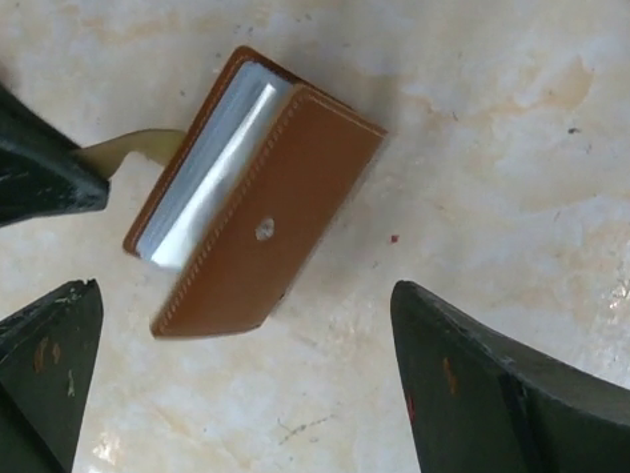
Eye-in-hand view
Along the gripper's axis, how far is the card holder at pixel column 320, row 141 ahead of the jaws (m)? 0.075 m.
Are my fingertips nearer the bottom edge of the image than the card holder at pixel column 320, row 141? Yes.
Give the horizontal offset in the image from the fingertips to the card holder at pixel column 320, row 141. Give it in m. Right: 0.028 m.
